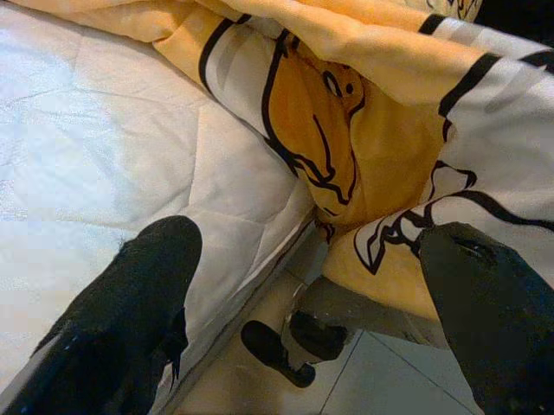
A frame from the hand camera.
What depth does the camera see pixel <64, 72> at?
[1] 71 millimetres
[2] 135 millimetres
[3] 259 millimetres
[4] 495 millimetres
[3] 259 millimetres
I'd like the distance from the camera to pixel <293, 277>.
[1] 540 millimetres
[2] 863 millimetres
[2] 863 millimetres
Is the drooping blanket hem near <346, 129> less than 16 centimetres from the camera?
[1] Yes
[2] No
[2] No
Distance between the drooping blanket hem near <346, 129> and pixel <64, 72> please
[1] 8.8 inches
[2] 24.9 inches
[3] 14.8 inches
[1] 8.8 inches
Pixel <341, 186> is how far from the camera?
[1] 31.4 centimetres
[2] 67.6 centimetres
[1] 31.4 centimetres
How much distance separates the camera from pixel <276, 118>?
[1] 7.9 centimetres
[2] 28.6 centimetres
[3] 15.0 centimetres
[2] 28.6 centimetres
